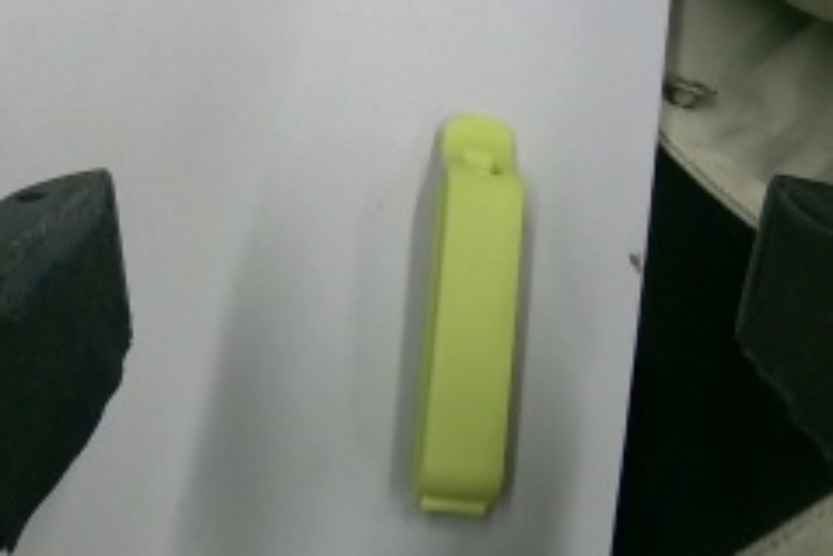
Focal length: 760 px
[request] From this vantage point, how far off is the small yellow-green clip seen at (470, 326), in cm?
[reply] 12.4 centimeters
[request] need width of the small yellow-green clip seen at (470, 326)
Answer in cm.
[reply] 1.5 centimeters
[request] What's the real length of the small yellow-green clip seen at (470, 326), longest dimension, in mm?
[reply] 68 millimeters
